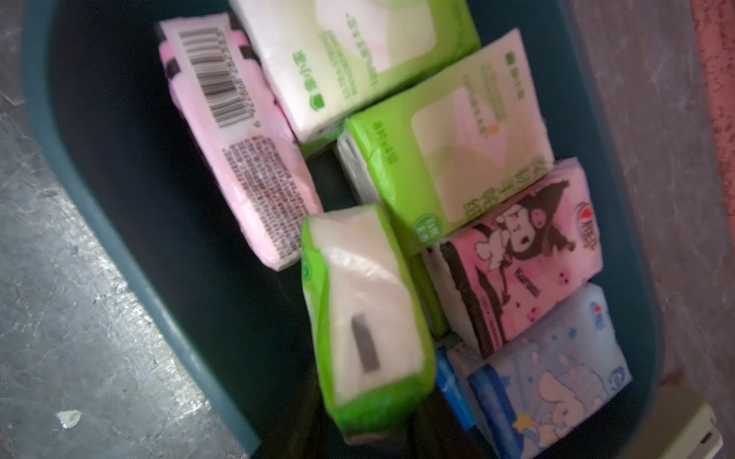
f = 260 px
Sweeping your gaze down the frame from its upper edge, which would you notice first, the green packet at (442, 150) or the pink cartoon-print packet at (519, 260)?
the green packet

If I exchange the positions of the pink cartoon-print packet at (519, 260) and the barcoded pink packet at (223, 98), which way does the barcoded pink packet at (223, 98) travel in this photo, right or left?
right

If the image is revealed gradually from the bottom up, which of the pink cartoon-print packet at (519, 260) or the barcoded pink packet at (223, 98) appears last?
the barcoded pink packet

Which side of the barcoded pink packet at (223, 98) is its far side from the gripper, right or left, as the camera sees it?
left

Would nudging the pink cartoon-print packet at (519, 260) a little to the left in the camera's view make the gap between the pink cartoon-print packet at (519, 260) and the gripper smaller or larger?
smaller

